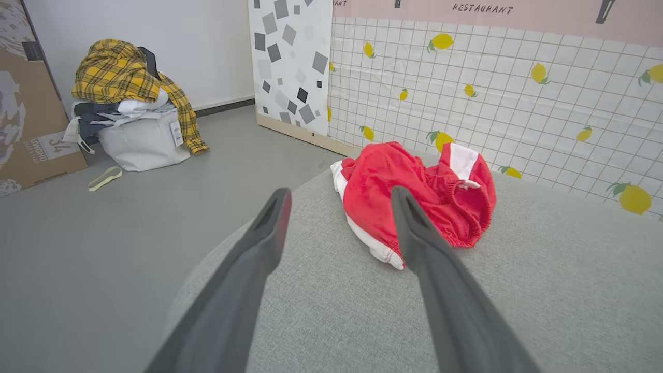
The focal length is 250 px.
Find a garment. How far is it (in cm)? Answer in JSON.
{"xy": [449, 187], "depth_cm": 30.9}
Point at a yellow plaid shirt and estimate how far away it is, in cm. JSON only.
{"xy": [114, 78], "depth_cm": 96.6}
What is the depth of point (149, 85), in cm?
99.4
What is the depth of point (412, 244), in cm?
8.0
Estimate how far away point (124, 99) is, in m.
0.953
